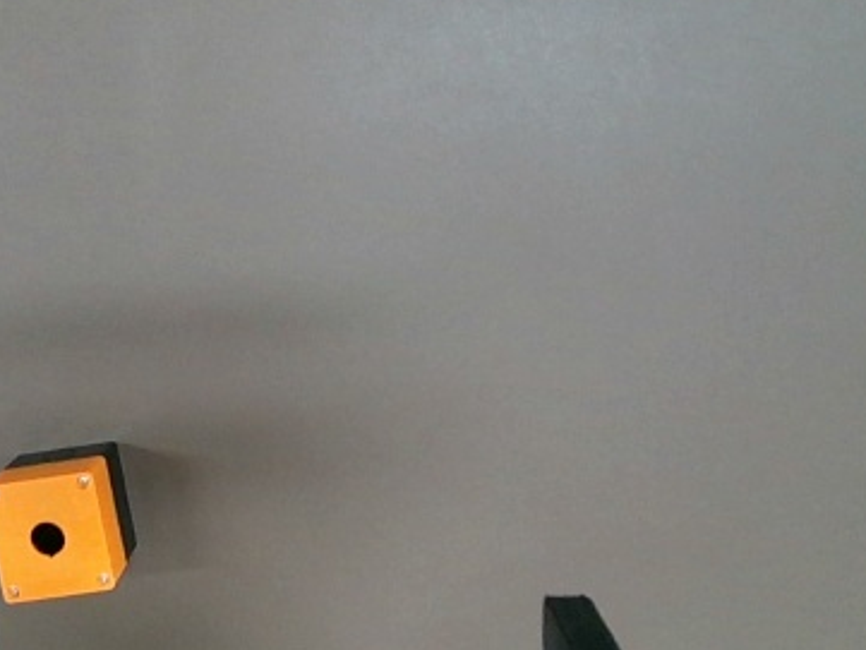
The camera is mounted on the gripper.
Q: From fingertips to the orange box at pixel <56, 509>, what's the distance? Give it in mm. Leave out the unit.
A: 446
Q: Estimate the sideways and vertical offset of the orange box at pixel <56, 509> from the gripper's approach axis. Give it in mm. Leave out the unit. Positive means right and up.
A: (-155, -132)
